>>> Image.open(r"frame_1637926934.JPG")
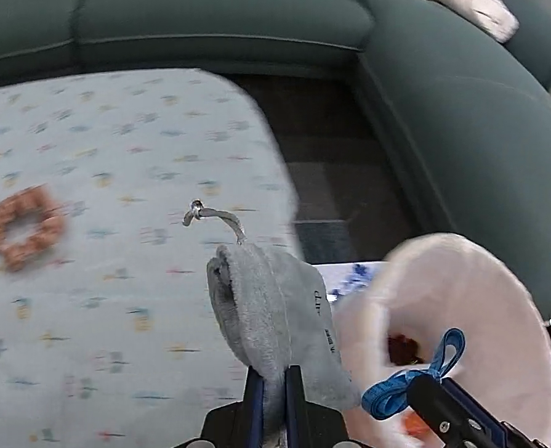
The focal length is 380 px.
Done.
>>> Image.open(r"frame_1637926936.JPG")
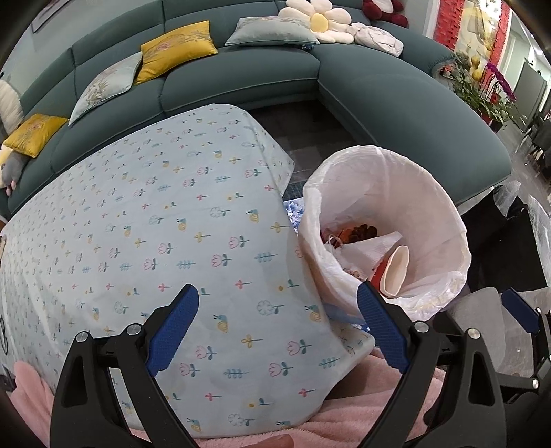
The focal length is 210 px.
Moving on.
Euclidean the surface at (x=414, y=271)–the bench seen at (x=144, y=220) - 18.2 in
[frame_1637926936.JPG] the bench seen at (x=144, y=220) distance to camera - 10.7 in
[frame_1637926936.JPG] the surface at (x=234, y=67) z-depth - 27.0 in
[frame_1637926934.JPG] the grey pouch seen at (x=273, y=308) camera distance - 5.1 in
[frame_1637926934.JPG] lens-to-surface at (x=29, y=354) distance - 8.7 in
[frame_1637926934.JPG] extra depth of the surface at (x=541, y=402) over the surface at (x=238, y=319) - 6.5 in
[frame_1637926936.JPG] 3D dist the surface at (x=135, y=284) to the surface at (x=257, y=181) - 8.6 in
